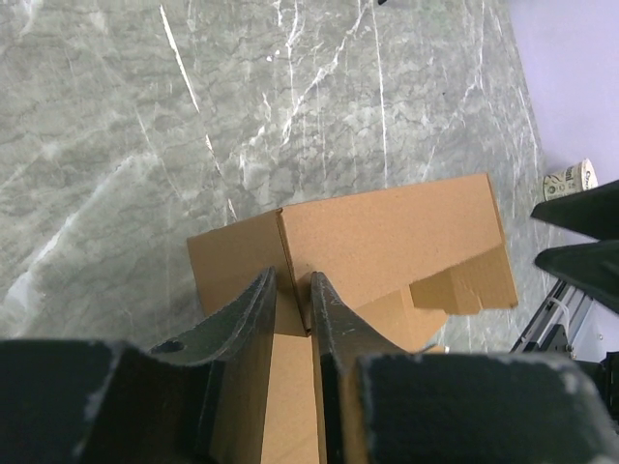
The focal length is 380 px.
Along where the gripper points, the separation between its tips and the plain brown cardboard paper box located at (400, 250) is 1.2 inches.
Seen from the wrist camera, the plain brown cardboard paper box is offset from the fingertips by 2.0 inches right.
